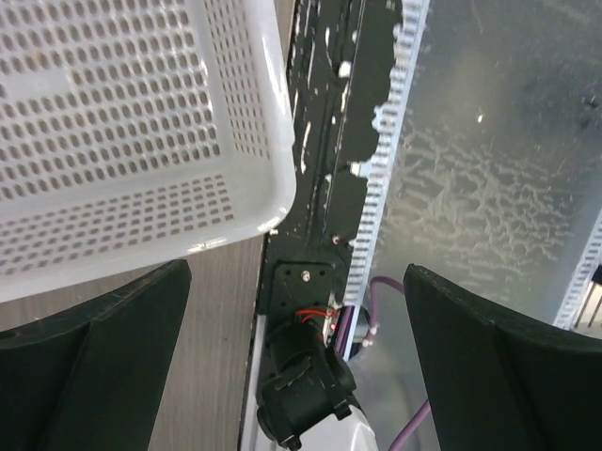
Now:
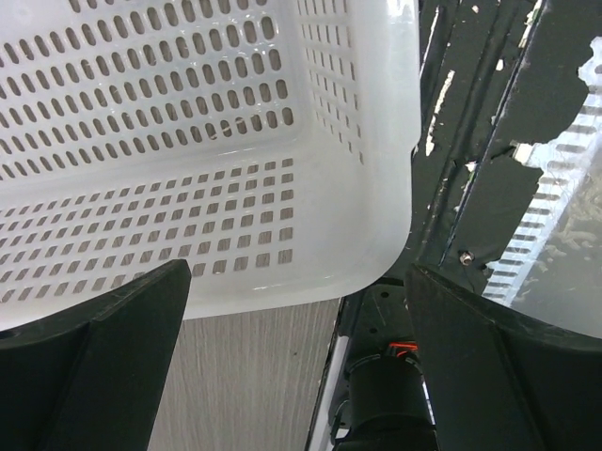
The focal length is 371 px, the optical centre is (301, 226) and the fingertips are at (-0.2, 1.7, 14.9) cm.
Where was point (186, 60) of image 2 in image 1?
[151, 115]
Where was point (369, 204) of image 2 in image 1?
[274, 177]
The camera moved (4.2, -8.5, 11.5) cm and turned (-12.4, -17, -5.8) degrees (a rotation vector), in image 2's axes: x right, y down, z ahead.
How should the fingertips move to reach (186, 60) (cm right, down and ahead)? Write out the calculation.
In image 1: (151, 115)
Lens distortion: small
Without the rotation = (151, 115) rotated by (12.4, 17, 5.8) degrees = (277, 21)
Parallax in x = 277 - 186 = 91 px
Pixels from centre = 277 - 301 = -24 px
Depth = (focal length · move right - pixels from centre · move ahead) / parallax = (371 · 4.2 - (-24) · 11.5) / 91 = (1558.2 - (-276)) / 91 = 1834.2 / 91 = 20.2 cm
Right of the camera ≈ -6.3 cm
Down from the camera ≈ -9.2 cm
Offset = (right, down, depth) - fingertips = (-6.3, -9.2, 20.2) - (-0.2, 1.7, 14.9) = (-6.1, -10.9, 5.3) cm
Would closing now pinch that exact spot? no
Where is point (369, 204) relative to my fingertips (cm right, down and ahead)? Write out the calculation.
In image 1: (274, 177)
Lens distortion: small
Without the rotation = (274, 177) rotated by (12.4, 17, 5.8) degrees = (397, 92)
Parallax in y = 92 - 204 = -112 px
Pixels from centre = 92 - 226 = -134 px
Depth = (focal length · move down - pixels from centre · move ahead) / parallax = (371 · (-8.5) - (-134) · 11.5) / (-112) = (-3153.5 - (-1541)) / (-112) = -1612.5 / (-112) = 14.4 cm
Right of the camera = (x - centre x) · depth / focal length = (369 - 301) · 14.4 / 371 = 2.6 cm
Down from the camera = (y - centre y) · depth / focal length = (204 - 226) · 14.4 / 371 = -0.9 cm
Offset = (right, down, depth) - fingertips = (2.6, -0.9, 14.4) - (-0.2, 1.7, 14.9) = (2.8, -2.6, -0.5) cm
Would closing now pinch that exact spot? no
